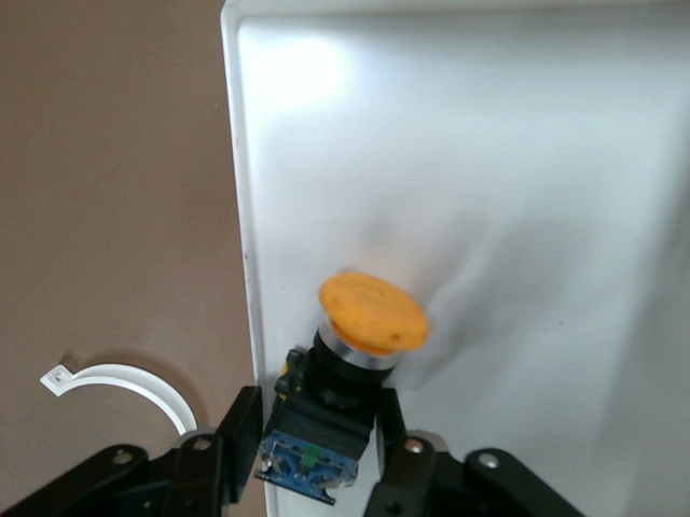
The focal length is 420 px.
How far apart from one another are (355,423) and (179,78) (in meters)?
0.320

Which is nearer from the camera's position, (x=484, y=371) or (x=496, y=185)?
(x=496, y=185)

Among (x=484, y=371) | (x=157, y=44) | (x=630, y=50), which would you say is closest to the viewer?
(x=630, y=50)

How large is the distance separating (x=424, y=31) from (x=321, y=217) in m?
0.070

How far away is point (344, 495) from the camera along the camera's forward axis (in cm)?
18.5

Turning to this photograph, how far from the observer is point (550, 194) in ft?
0.471

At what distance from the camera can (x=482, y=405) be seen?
6.70 inches

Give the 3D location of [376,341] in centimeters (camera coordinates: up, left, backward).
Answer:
(-2.5, -0.9, -12.6)

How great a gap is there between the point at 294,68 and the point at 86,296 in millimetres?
372

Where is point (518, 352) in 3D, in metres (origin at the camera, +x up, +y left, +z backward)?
(-0.036, -0.066, -0.161)

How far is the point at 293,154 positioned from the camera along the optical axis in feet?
0.487

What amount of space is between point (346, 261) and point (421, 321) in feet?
0.128

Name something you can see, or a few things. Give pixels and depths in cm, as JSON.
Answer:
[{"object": "push button", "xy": [350, 372], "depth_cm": 13.2}]

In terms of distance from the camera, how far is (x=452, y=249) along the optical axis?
15.2 centimetres

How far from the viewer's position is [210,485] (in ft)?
0.320

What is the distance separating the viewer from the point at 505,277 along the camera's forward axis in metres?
0.153

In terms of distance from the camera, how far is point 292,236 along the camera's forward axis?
0.515 ft

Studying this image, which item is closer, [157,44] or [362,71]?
[362,71]
